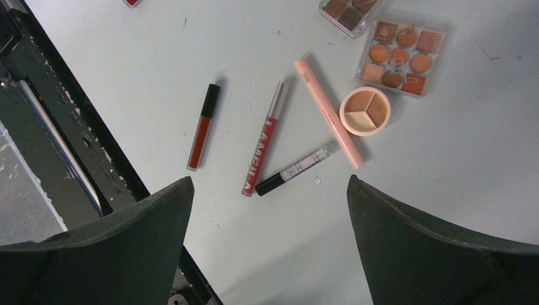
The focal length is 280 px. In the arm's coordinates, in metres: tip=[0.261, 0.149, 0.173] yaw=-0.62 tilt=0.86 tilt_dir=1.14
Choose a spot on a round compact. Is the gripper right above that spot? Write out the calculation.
Round compact: at (365, 106)
Where the gripper would land: (300, 161)
Offset right in the picture ≈ 0.067 m
Offset up in the picture ≈ 0.056 m
Picture right, in the arm's axes = (cos(yaw), sin(yaw)) = (cos(-0.62), sin(-0.62)) = (0.814, -0.581)
Picture up, in the arm's axes = (-sin(yaw), cos(yaw)) = (0.581, 0.814)
Move = offset right × picture right + offset up × picture up = 0.067 × (0.814, -0.581) + 0.056 × (0.581, 0.814) = (0.087, 0.007) m
New position = tip + move = (0.261, 0.149) + (0.087, 0.007) = (0.348, 0.156) m
Length of the move = √(0.087² + 0.007²) = 0.087 m
Lined up (within 0.02 m)? 0.087 ≥ 0.02, so no
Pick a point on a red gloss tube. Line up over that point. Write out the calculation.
Red gloss tube: at (279, 95)
Where the gripper would land: (300, 161)
Offset right in the picture ≈ -0.022 m
Offset up in the picture ≈ 0.070 m
Picture right, in the arm's axes = (cos(yaw), sin(yaw)) = (cos(-0.62), sin(-0.62)) = (0.814, -0.581)
Picture up, in the arm's axes = (-sin(yaw), cos(yaw)) = (0.581, 0.814)
Move = offset right × picture right + offset up × picture up = -0.022 × (0.814, -0.581) + 0.070 × (0.581, 0.814) = (0.023, 0.070) m
New position = tip + move = (0.261, 0.149) + (0.023, 0.070) = (0.284, 0.219) m
Length of the move = √(0.023² + 0.070²) = 0.074 m
Already lined up (within 0.02 m)? 0.074 ≥ 0.02, so no
